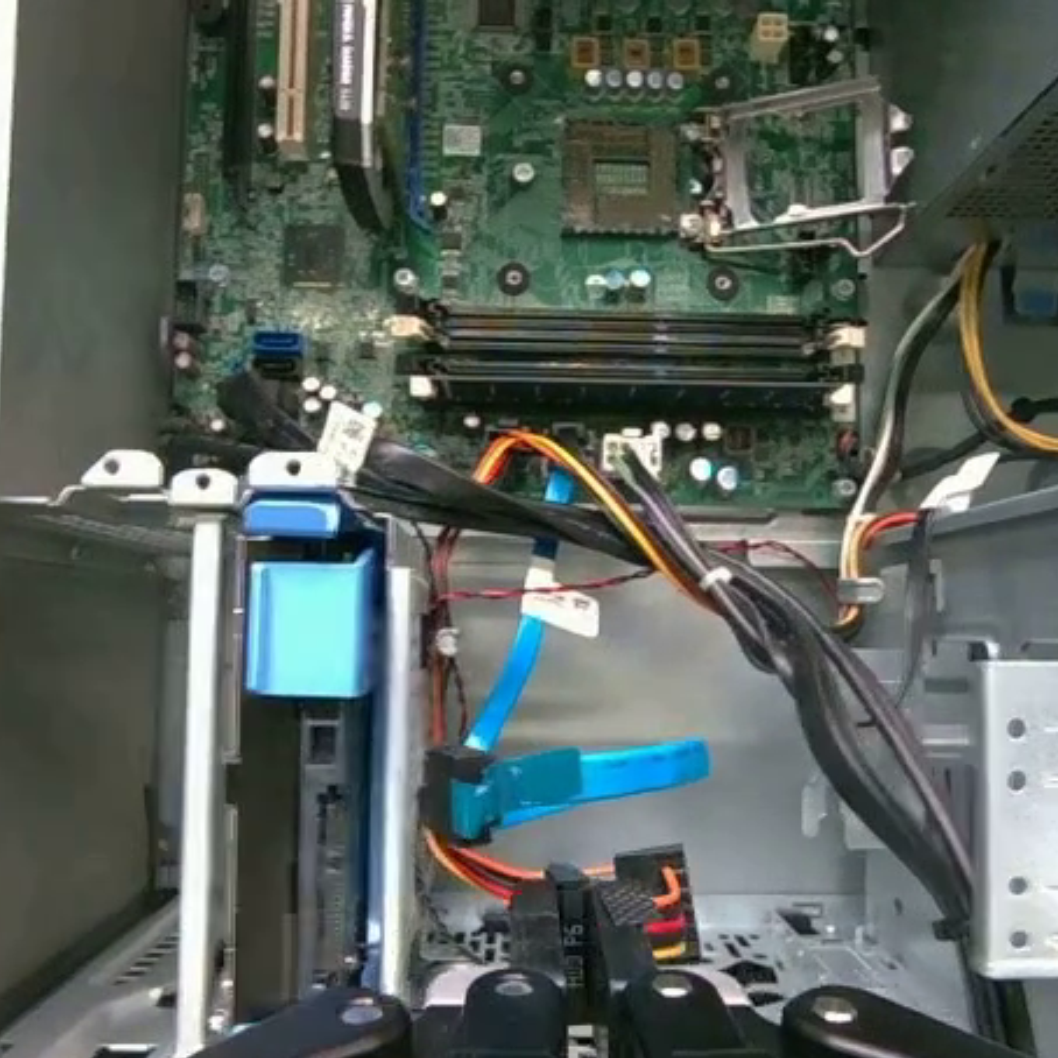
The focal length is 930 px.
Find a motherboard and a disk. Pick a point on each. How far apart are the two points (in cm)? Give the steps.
Motherboard: at (639, 210), depth ~ 32.9 cm
Disk: at (304, 630), depth ~ 18.0 cm
Gap in the image plane ~ 16.4 cm
Depth gap = 32.9 - 18.0 = 14.9 cm
Total distance = sqrt(gap in the image plane**2 + depth gap**2) = sqrt(16.4**2 + 14.9**2) = 22.2 cm
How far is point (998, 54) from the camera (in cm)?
25.2
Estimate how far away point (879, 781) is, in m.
0.216
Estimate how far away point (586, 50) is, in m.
0.329
